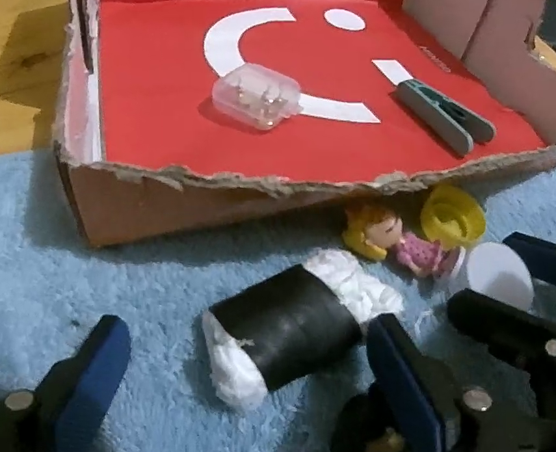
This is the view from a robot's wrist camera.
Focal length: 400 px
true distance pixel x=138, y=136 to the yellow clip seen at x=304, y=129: not visible
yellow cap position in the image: x=452, y=214
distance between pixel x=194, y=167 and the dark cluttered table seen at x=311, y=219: not in frame
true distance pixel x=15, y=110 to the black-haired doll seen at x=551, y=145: not in the image
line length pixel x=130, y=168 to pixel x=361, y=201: 3.4 in
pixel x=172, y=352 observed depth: 4.6 in
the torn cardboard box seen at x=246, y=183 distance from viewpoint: 4.2 in
